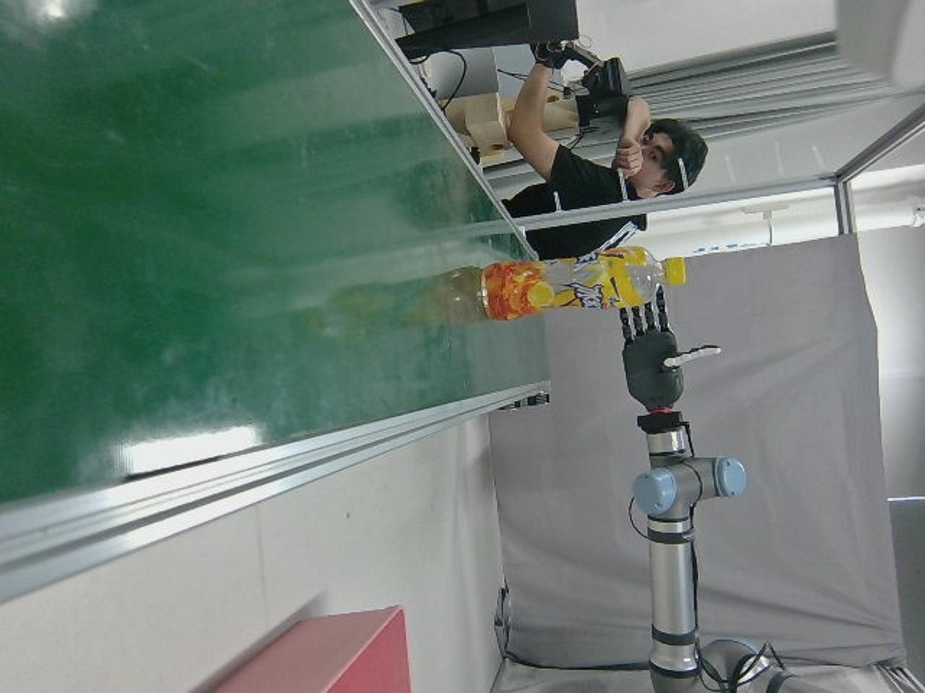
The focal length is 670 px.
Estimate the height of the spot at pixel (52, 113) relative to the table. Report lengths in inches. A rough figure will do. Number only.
0
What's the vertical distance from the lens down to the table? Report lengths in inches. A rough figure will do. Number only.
5
